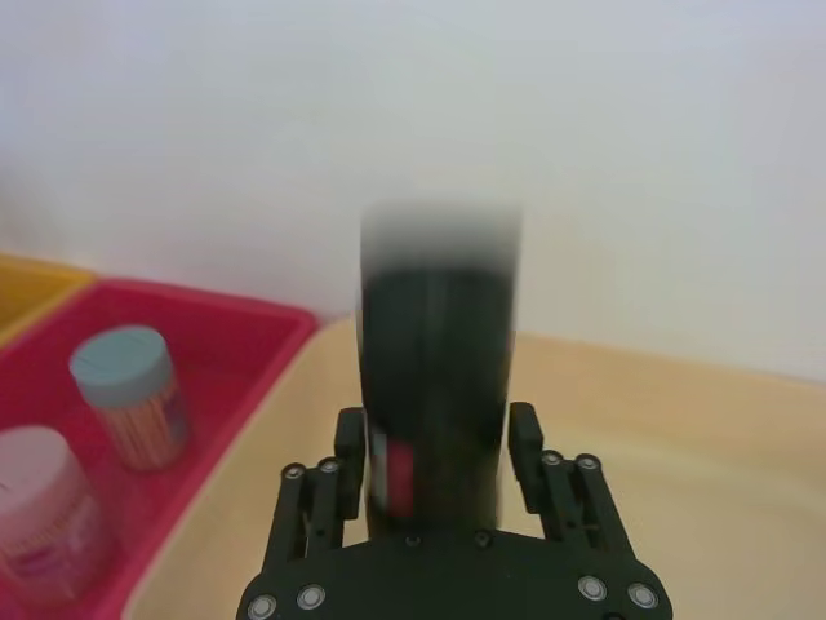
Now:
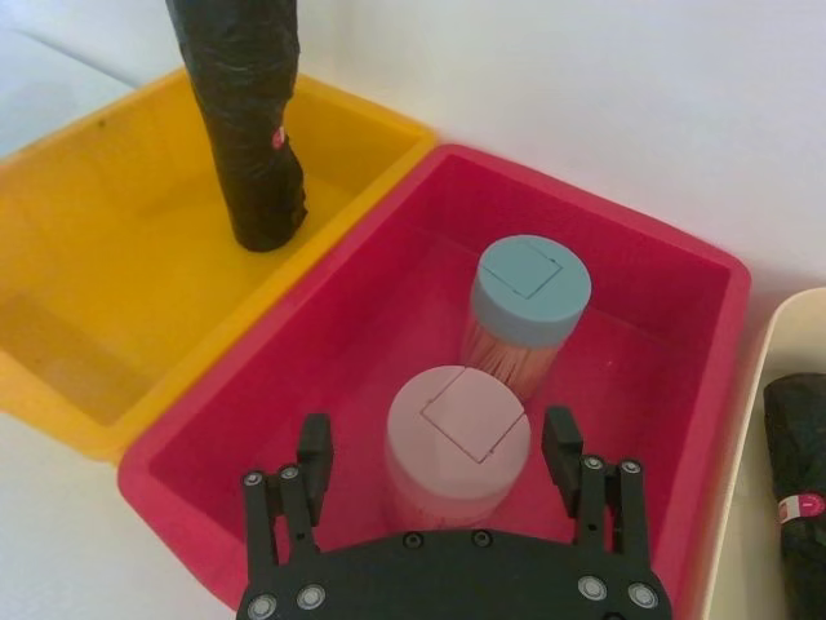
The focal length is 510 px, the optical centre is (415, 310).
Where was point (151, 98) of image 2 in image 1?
out of view
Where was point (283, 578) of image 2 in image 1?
on the gripper
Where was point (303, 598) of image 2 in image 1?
on the gripper
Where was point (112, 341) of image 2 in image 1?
out of view
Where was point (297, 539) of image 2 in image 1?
on the gripper
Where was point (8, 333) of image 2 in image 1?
out of view
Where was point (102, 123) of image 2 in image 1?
out of view
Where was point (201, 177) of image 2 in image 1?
out of view
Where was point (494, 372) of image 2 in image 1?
[116, 440]
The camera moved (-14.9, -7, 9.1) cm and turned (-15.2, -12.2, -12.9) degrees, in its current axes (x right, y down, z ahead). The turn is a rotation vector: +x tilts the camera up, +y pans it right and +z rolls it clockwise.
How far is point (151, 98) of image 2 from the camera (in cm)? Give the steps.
In image 1: out of view, so can't triangulate
Depth by eye ≈ 31.1 cm
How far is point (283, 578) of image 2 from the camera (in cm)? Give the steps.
In image 1: it moves with the camera, so can't triangulate
Depth by eye ≈ 10.4 cm
